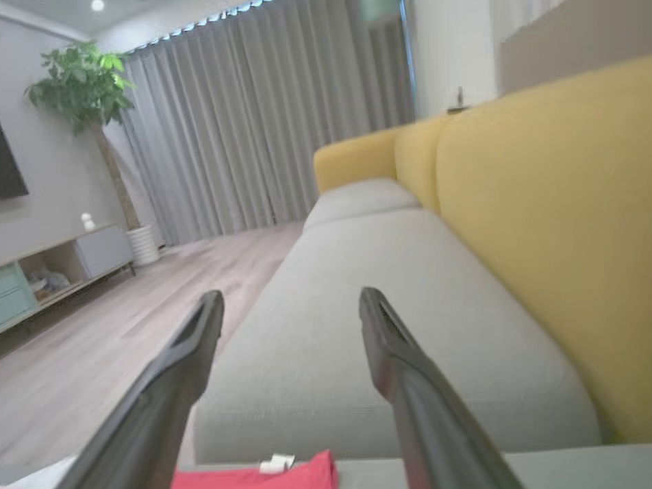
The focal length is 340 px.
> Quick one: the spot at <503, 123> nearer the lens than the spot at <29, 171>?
yes
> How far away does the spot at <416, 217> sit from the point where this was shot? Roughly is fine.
approximately 1.2 m
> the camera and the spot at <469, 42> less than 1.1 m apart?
no
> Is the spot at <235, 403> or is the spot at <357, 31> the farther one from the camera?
the spot at <357, 31>
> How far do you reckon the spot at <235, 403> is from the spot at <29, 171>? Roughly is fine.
approximately 2.9 m
